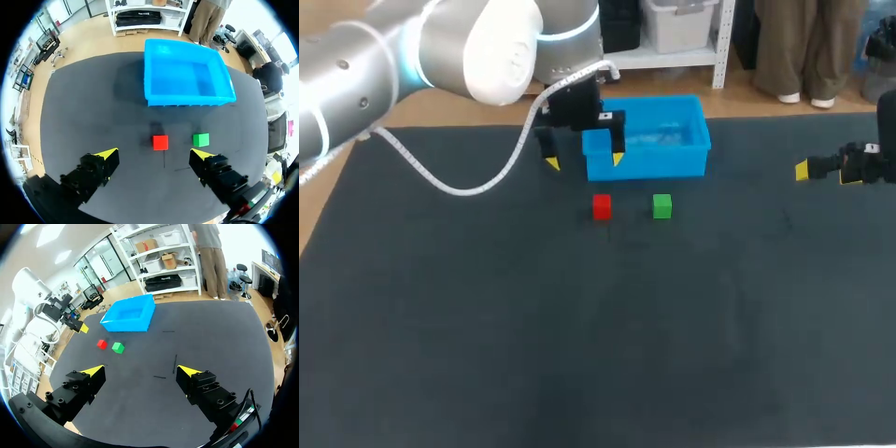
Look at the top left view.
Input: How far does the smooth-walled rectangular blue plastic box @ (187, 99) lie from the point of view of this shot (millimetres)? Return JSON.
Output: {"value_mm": 176}
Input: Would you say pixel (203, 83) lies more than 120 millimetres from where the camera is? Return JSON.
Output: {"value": true}
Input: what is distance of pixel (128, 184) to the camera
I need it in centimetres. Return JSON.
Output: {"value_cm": 19.2}
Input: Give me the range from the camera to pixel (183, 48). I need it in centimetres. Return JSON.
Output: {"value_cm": 21.7}
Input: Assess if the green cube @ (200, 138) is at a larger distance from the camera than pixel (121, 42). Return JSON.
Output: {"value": false}
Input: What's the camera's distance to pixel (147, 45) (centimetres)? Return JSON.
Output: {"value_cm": 18.7}
